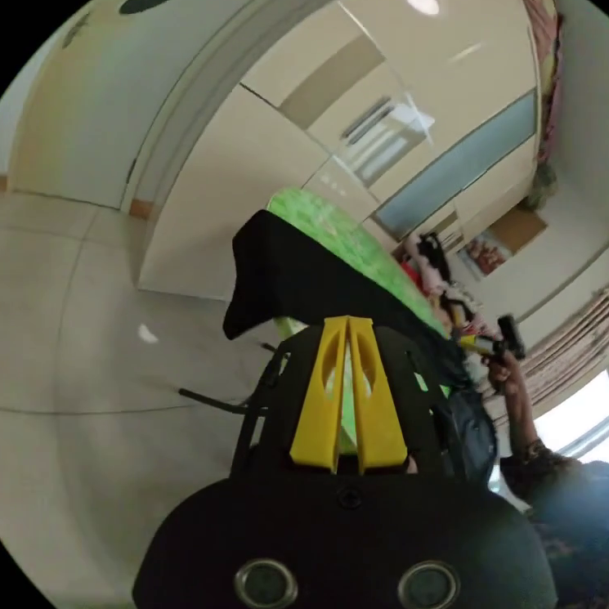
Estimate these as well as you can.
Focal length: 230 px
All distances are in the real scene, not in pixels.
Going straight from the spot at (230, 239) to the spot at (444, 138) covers 1381 mm.
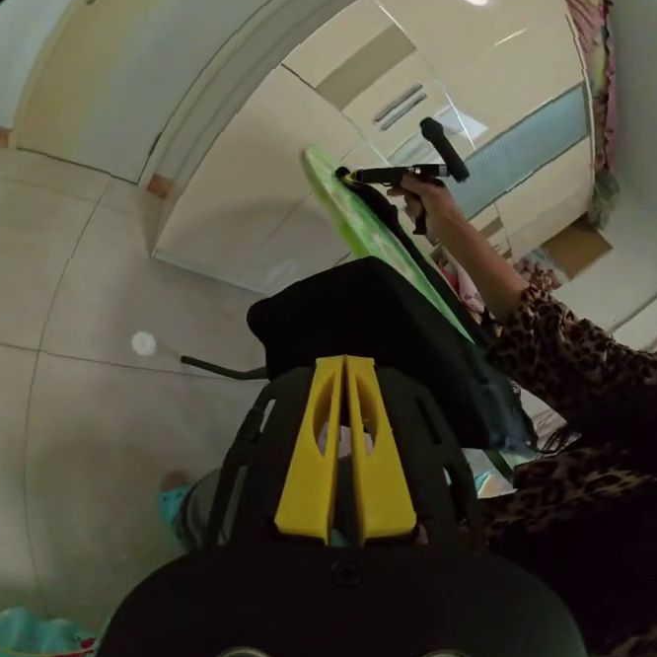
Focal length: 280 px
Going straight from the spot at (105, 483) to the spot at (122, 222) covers 1368 mm.
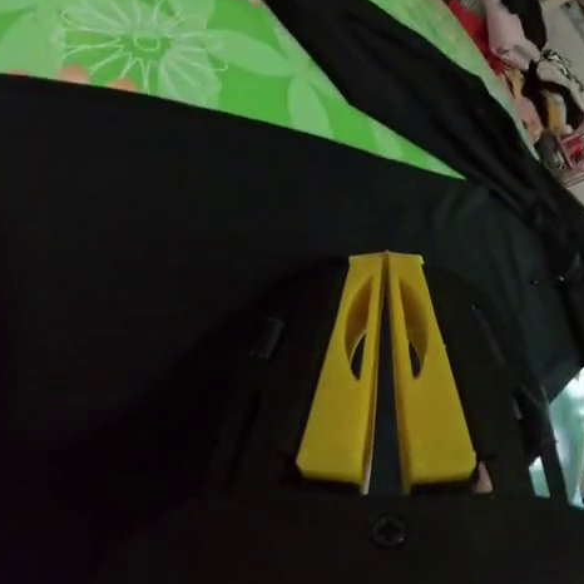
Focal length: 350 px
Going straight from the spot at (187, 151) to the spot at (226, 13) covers 132 mm.
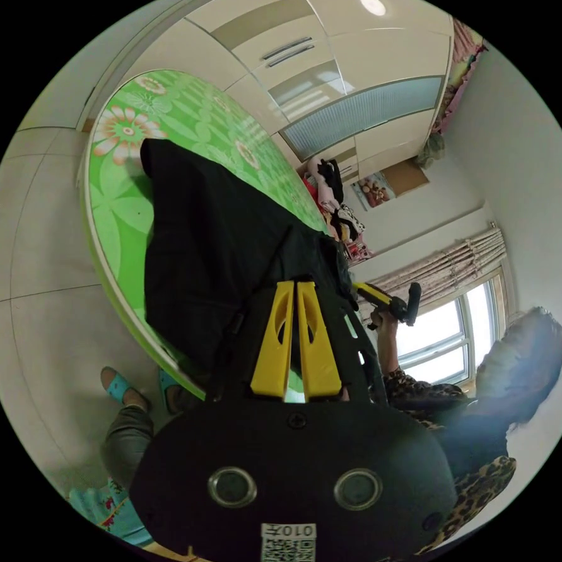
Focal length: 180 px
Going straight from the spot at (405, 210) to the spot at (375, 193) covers 553 mm.
